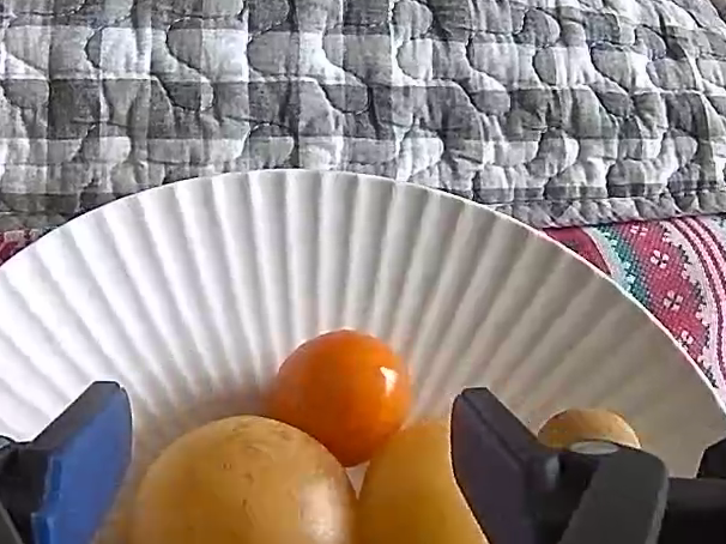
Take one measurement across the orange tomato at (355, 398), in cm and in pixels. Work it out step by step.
Actual size ≈ 3.1 cm
Edge pixels: (288, 355), (398, 426)
Size in pixels = √((398 - 288)² + (426 - 355)²) = 131 px
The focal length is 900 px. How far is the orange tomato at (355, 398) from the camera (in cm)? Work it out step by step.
Distance = focal length × actual size / size in pixels = 900 × 3.1 / 131 = 21.3 cm
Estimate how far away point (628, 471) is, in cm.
9.4
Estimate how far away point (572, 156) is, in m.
0.29
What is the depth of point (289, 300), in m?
0.23
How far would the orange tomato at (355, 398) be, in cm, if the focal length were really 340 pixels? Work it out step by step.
Distance = focal length × actual size / size in pixels = 340 × 3.1 / 131 = 8.0 cm
